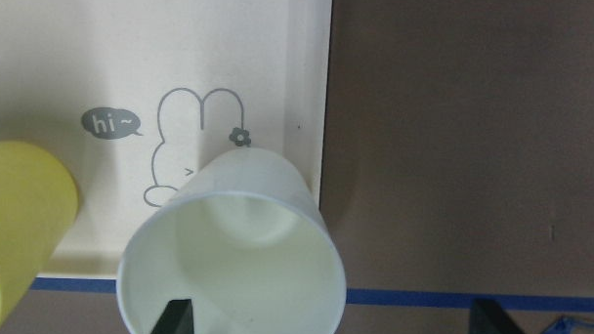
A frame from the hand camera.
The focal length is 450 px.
The Euclidean distance from the gripper fingertips to the cup near [240, 245] is 93mm.
